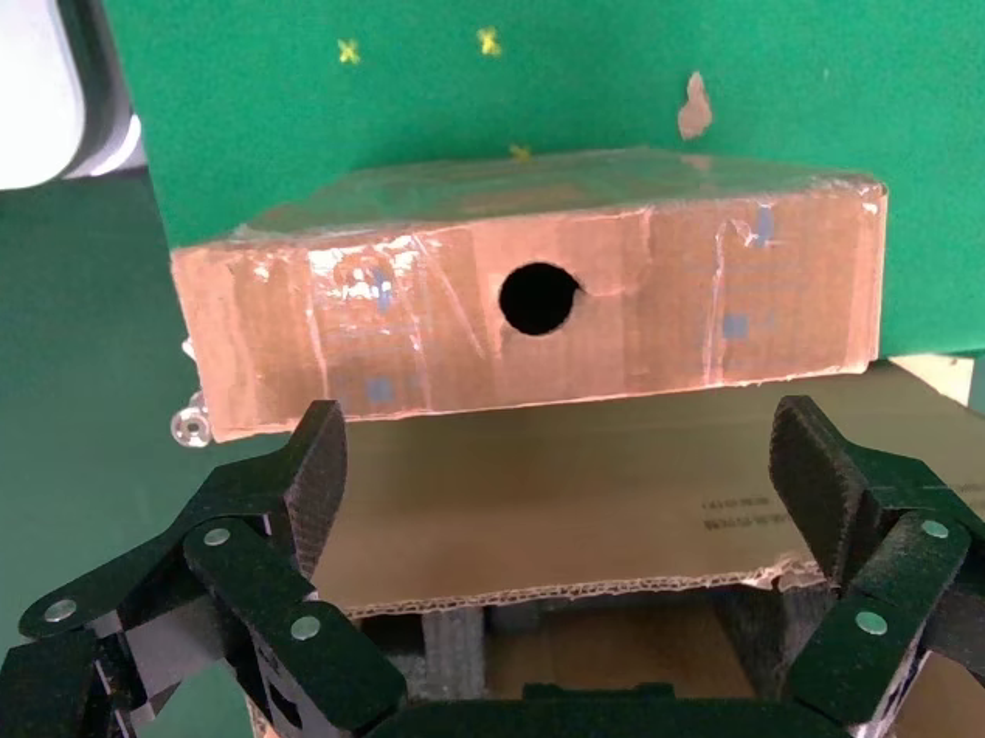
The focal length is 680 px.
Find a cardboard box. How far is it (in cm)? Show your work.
Pixel: (630, 272)
Edges: (187, 318), (884, 241)
Size in the image = √((884 - 187)² + (318 - 241)²) = 701 px
Actual size ≈ 18.1 cm
Depth = focal length × actual size / size in the image = 680 × 18.1 / 701 = 17.6 cm
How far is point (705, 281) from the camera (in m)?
0.171
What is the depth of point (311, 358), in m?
0.180
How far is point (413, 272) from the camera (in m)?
0.172
